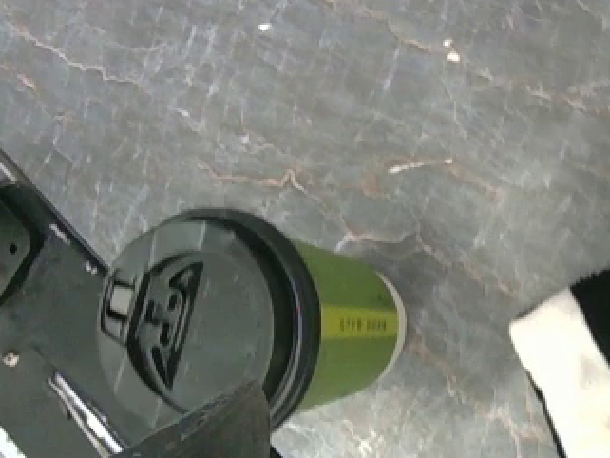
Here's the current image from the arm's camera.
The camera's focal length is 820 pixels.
Q: what is distance of the spot at (x=527, y=409) to the camera
Measure in centimetres. Digits only.
A: 35.5
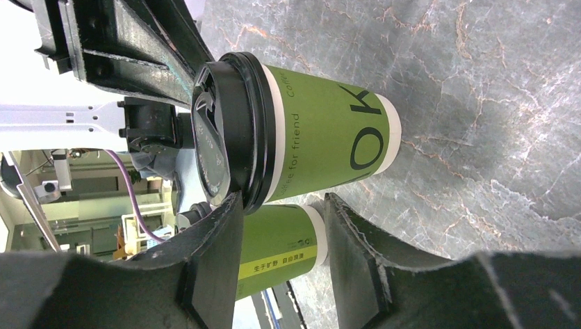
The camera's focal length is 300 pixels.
Q: what is distance of the spot at (x=446, y=255) to the camera
Measure in centimetres. Digits only.
A: 17.6
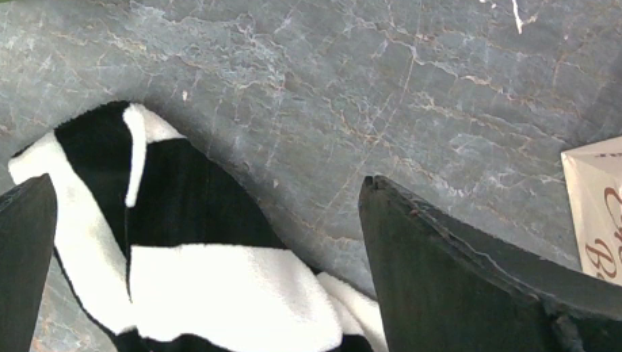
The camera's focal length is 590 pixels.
Q: what is distance of the spot at (x=493, y=335) to the camera
Measure in centimetres. Digits only.
A: 8.7
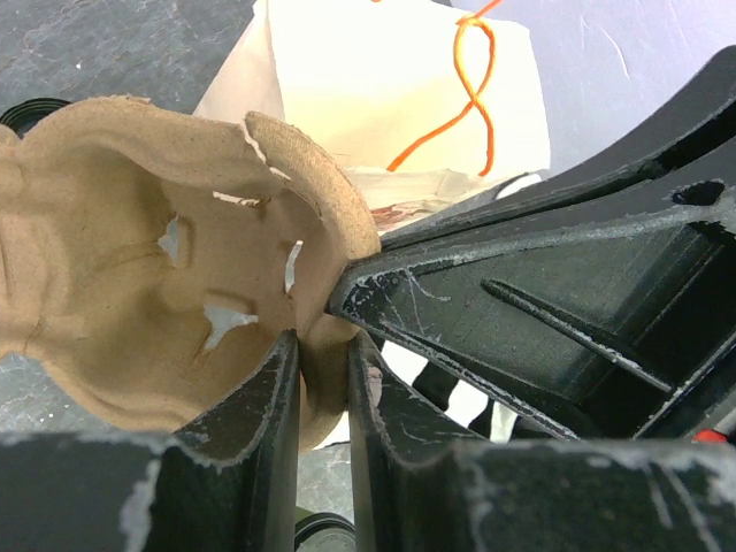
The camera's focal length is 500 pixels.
Q: what is distance of the spot at (x=403, y=275) to the camera
Measure in centimetres. Digits only.
A: 11.4
